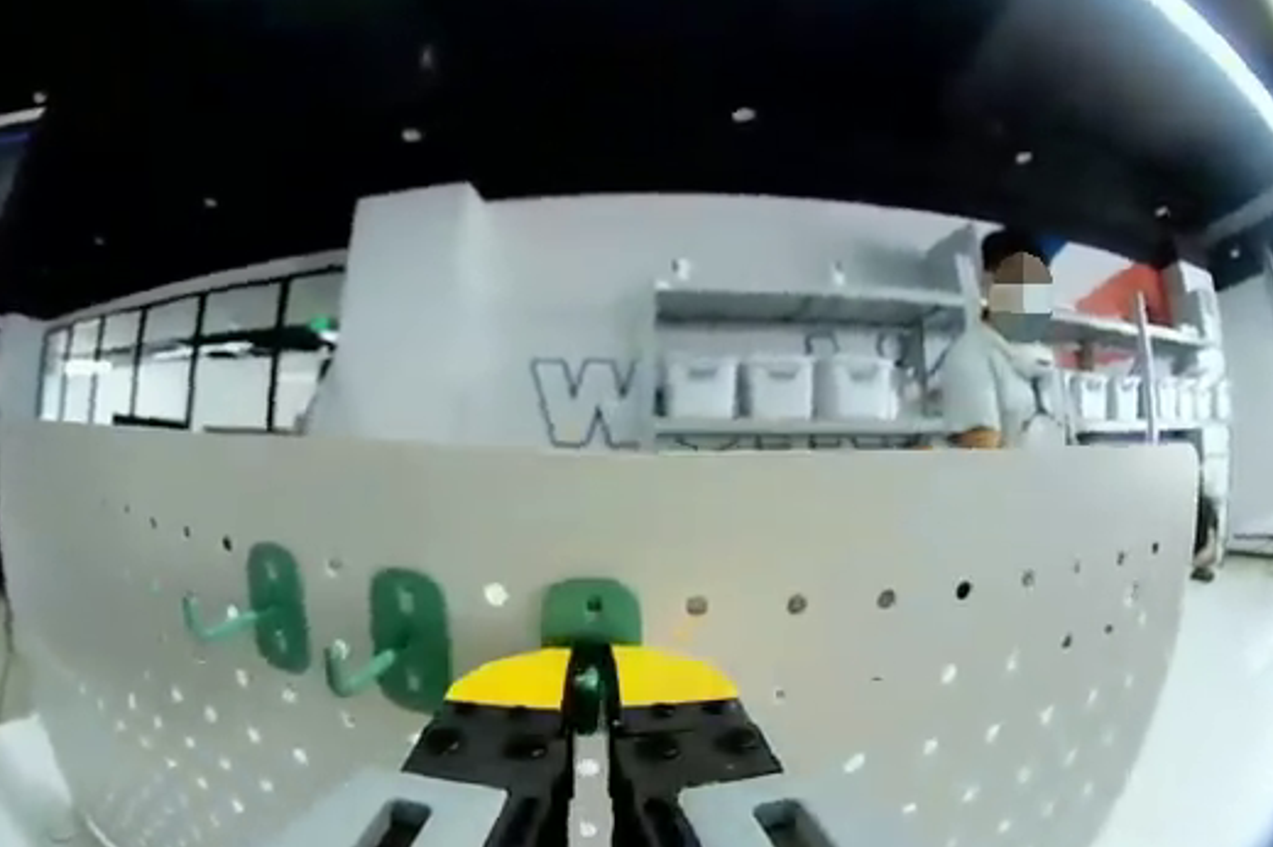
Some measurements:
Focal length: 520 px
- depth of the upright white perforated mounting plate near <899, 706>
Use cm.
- It's about 10.9 cm away.
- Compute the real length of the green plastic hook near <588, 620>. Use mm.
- 25 mm end to end.
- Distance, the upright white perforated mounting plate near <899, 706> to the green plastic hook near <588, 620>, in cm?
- Best guess: 9.4 cm.
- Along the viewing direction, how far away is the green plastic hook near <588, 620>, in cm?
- It's about 12.3 cm away.
